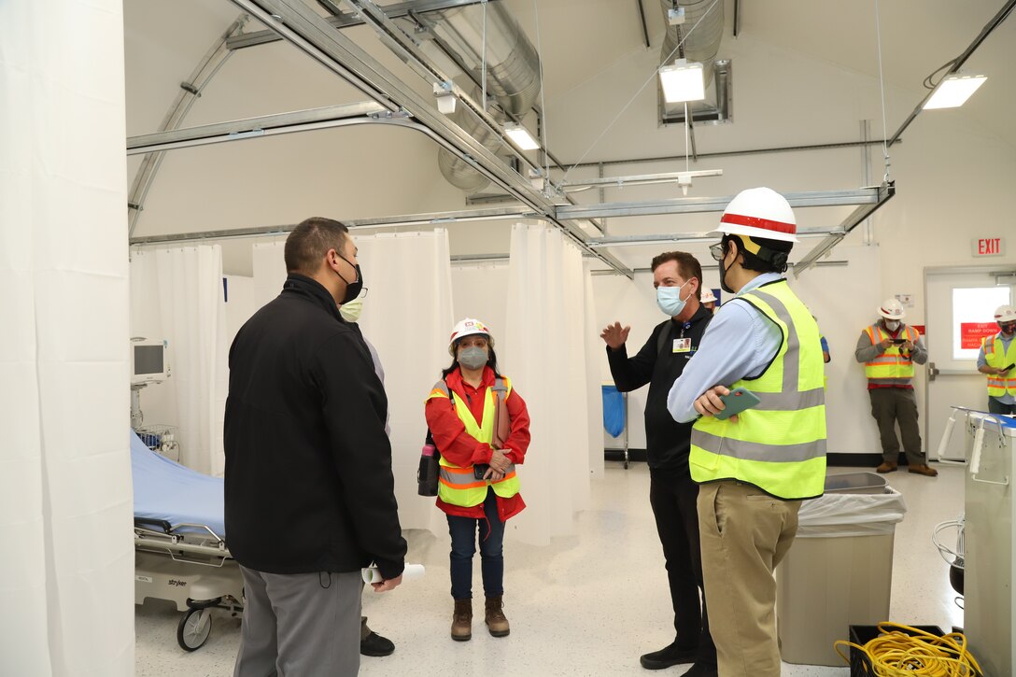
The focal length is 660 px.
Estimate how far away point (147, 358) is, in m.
4.39
